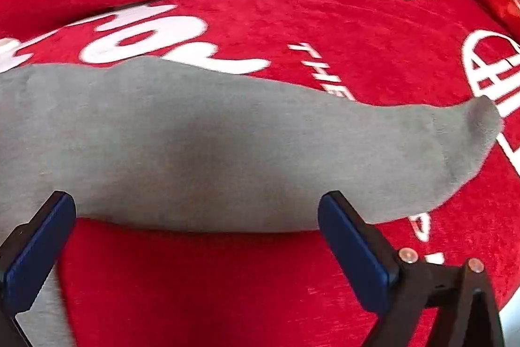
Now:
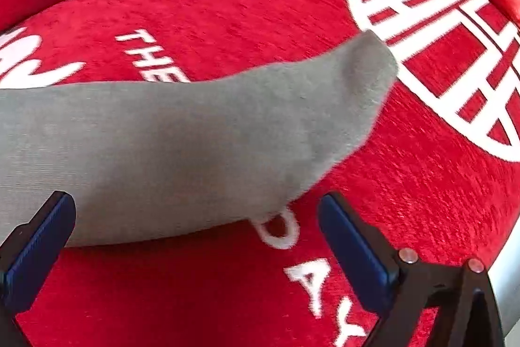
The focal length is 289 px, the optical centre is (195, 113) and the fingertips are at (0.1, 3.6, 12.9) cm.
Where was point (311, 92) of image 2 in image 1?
[448, 132]
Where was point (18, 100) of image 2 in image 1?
[214, 81]
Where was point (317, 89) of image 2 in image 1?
[451, 131]
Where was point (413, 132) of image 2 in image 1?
[498, 172]
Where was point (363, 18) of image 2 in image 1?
[474, 83]
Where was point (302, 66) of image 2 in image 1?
[442, 111]
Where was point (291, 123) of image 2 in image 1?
[435, 151]
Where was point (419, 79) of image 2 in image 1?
[504, 136]
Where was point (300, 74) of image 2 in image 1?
[441, 117]
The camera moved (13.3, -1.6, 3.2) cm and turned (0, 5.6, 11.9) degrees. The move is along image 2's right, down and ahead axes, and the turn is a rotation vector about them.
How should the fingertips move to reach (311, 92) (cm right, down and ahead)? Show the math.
Match in image 1: (448, 132)
Lens distortion: too large to triangulate
Depth ≈ 17.3 cm
Right of the camera ≈ 7.4 cm
Down from the camera ≈ -1.4 cm
From the fingertips = (right, down, depth) - fingertips = (7.4, -1.4, 17.3) - (0.1, 3.6, 12.9) = (7.3, -5.0, 4.4) cm
Between the fingers? no
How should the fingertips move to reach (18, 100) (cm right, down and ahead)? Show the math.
Match in image 1: (214, 81)
Lens distortion: too large to triangulate
Depth ≈ 20.6 cm
Right of the camera ≈ -14.6 cm
Down from the camera ≈ -1.1 cm
From the fingertips = (right, down, depth) - fingertips = (-14.6, -1.1, 20.6) - (0.1, 3.6, 12.9) = (-14.7, -4.7, 7.7) cm
Between the fingers? no
